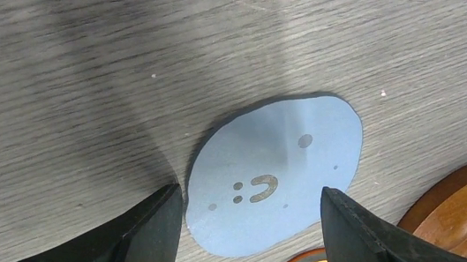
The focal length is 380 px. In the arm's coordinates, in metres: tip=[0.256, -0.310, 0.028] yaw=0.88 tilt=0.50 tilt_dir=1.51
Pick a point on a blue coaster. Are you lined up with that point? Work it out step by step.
Blue coaster: at (281, 153)
Spot straight below the gripper: (238, 177)
Offset right in the picture ≈ 0.018 m
Offset up in the picture ≈ 0.007 m
Picture right, in the arm's axes = (cos(yaw), sin(yaw)) = (cos(0.88), sin(0.88)) = (0.637, 0.771)
Picture up, in the arm's axes = (-sin(yaw), cos(yaw)) = (-0.771, 0.637)
Move = offset right · picture right + offset up · picture up = 0.018 · (0.637, 0.771) + 0.007 · (-0.771, 0.637) = (0.006, 0.018) m
Goal = tip + move = (0.256, -0.310) + (0.006, 0.018) = (0.262, -0.292) m
Length of the move = √(0.006² + 0.018²) = 0.019 m
Lined up (within 0.02 m)? 0.019 < 0.02, so yes
